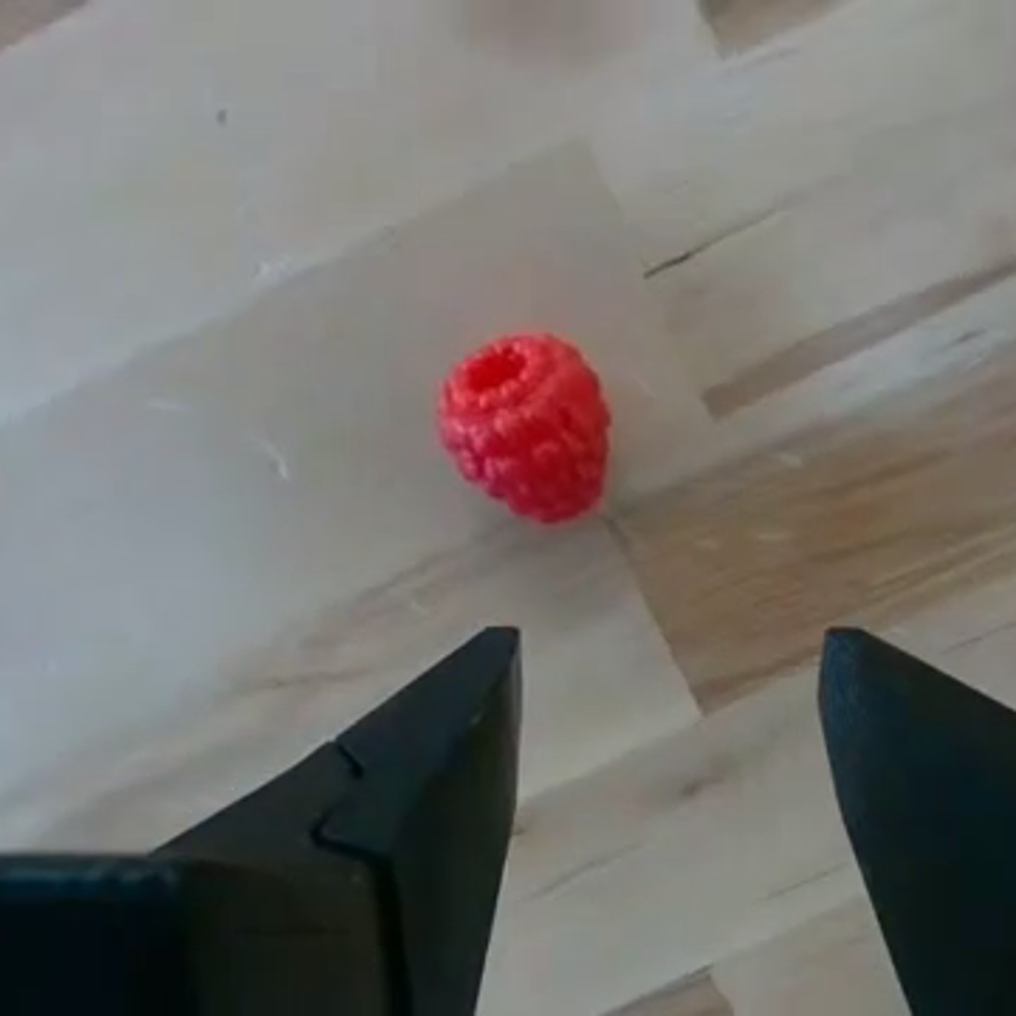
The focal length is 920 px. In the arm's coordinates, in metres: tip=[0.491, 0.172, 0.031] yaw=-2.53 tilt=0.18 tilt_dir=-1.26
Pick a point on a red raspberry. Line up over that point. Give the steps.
Red raspberry: at (520, 413)
Spot straight below the gripper: (658, 597)
Offset right in the image ≈ -0.020 m
Offset up in the image ≈ 0.030 m
Image right, in the arm's axes = (cos(yaw), sin(yaw)) = (cos(-2.53), sin(-2.53)) = (-0.819, -0.574)
Image up, in the arm's axes = (-sin(yaw), cos(yaw)) = (0.574, -0.819)
Move = offset right * image right + offset up * image up = -0.020 * (-0.819, -0.574) + 0.030 * (0.574, -0.819) = (0.034, -0.013) m
Goal = tip + move = (0.491, 0.172) + (0.034, -0.013) = (0.525, 0.159) m
Length of the move = sqrt(0.034^2 + (-0.013)^2) = 0.036 m
Lined up already (within 0.02 m)? 0.036 >= 0.02, so no
